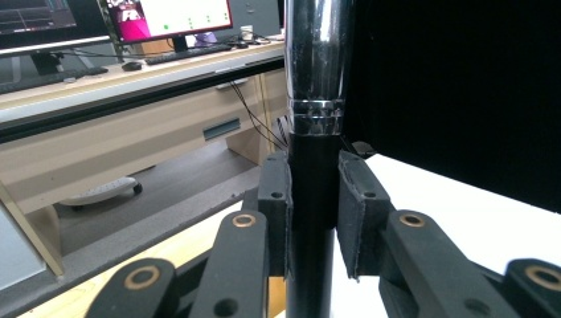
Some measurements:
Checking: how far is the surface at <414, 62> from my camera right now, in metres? The depth is 1.222 metres.
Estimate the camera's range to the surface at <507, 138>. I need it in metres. Estimated at 1.048 metres.
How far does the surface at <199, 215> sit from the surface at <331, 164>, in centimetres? Approximately 151.6 centimetres.
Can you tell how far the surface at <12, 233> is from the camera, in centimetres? 107.3 centimetres from the camera.
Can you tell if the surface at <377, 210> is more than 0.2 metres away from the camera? nope
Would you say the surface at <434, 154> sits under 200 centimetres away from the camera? yep
